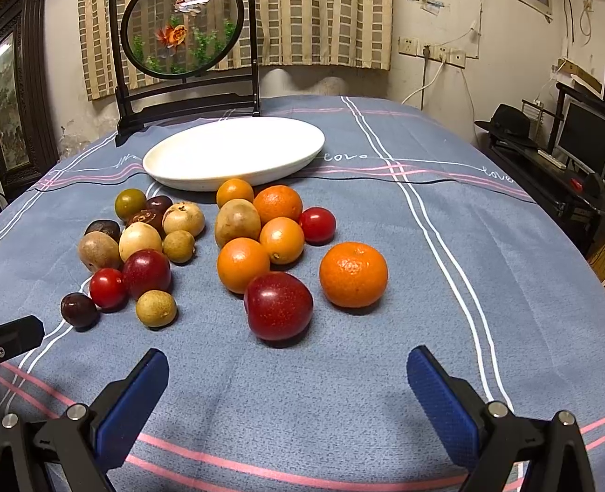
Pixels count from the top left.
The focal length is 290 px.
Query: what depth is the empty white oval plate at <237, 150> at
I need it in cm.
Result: about 41 centimetres
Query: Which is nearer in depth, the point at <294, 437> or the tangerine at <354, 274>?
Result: the point at <294, 437>
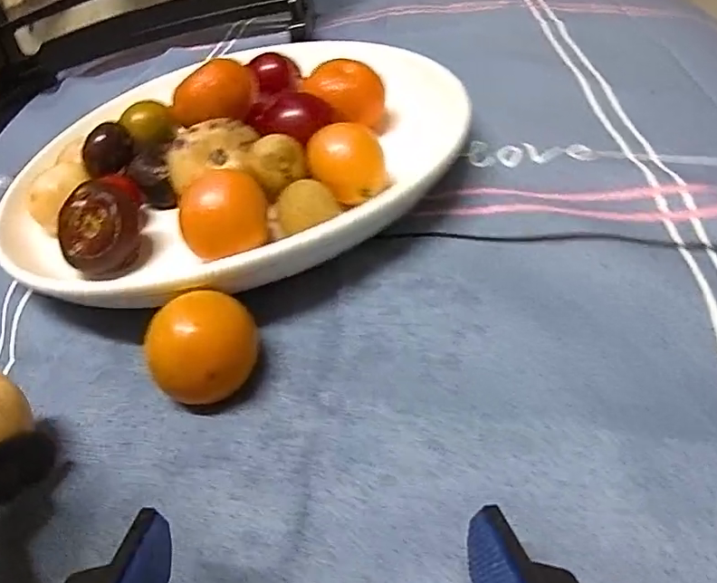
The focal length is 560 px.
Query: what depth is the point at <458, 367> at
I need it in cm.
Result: about 18 centimetres
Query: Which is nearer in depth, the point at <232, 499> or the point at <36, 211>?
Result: the point at <232, 499>
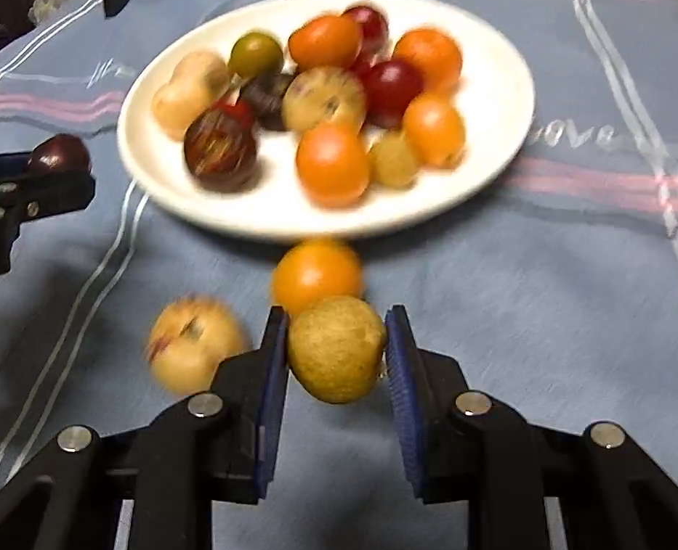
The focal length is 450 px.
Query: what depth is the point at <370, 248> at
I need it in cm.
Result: about 21 centimetres
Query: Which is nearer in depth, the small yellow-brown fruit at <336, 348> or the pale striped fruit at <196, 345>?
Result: the small yellow-brown fruit
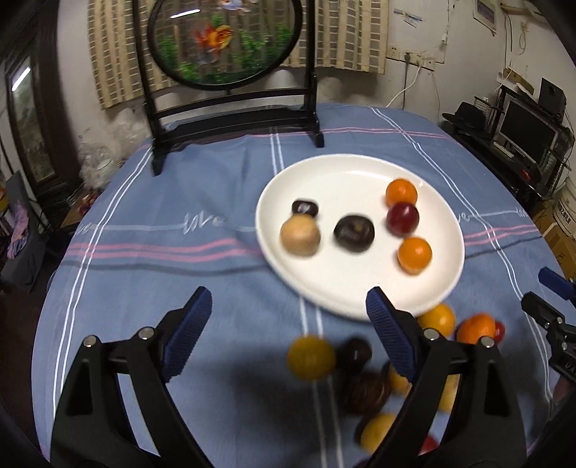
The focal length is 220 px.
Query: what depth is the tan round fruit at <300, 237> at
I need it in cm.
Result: about 22 centimetres
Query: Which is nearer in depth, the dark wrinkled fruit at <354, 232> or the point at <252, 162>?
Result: the dark wrinkled fruit at <354, 232>
